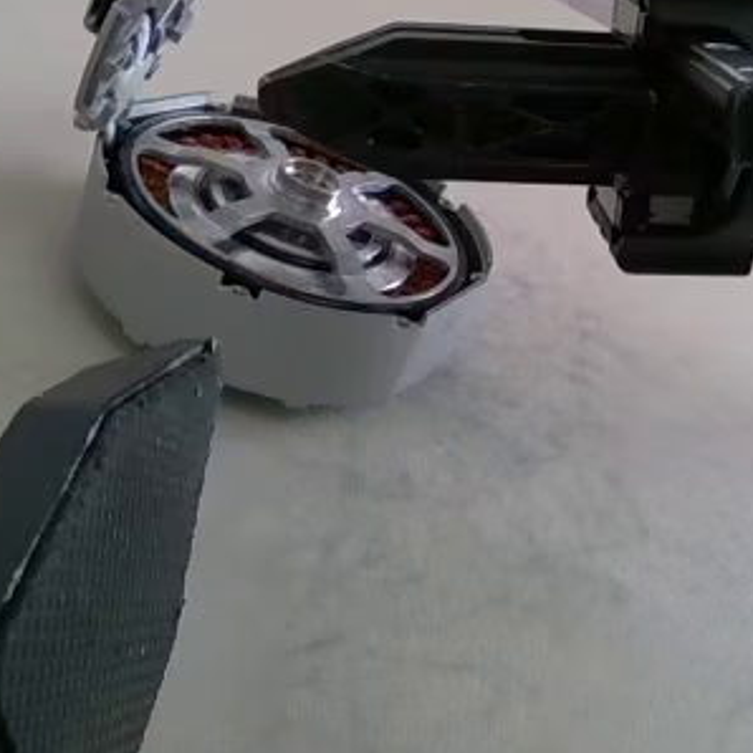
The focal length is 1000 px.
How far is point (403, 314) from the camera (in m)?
0.206
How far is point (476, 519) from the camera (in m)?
0.214
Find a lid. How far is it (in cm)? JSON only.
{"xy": [130, 3], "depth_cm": 18.6}
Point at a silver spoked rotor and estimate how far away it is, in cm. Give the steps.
Location: (291, 218)
Edge pixels: (127, 143), (452, 290)
Size in the image = sqrt((452 - 127)^2 + (290 - 143)^2) = 357 px
Physical size: about 8.0 cm
Depth = focal length * physical size / size in the image = 1000 * 8.0 / 357 = 22.4 cm
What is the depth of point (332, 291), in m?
0.203
